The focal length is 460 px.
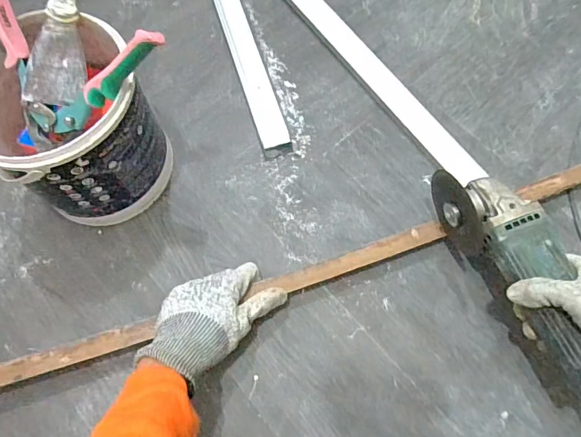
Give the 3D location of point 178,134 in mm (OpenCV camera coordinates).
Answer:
(-159, -119, 638)

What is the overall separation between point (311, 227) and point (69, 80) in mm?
327

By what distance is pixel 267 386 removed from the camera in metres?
0.532

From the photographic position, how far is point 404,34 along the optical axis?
70.6cm

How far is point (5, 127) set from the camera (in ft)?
1.689

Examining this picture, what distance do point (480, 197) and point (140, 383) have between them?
1.262 feet

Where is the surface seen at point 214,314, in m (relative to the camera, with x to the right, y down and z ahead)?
(-0.079, 0.099, 0.472)

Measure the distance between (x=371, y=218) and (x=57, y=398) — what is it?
43.3cm

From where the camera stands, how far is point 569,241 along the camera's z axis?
589mm

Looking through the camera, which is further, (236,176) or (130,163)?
(236,176)

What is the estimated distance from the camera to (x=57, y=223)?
0.586 metres

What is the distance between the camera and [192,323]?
0.463 m

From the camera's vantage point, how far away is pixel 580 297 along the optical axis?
41.2 centimetres

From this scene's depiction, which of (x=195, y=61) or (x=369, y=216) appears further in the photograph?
(x=195, y=61)

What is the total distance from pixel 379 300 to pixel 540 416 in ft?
0.703

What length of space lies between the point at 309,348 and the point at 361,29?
0.484m

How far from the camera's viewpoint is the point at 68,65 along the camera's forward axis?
464 millimetres

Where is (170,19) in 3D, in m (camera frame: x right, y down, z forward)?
(-0.189, -0.313, 0.703)

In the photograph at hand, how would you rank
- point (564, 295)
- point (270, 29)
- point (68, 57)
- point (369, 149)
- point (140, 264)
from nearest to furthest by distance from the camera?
1. point (564, 295)
2. point (68, 57)
3. point (140, 264)
4. point (369, 149)
5. point (270, 29)

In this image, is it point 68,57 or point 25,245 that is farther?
point 25,245

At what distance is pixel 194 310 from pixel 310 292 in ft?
0.510

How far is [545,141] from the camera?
64.1 centimetres

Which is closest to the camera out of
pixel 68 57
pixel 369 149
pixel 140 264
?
pixel 68 57
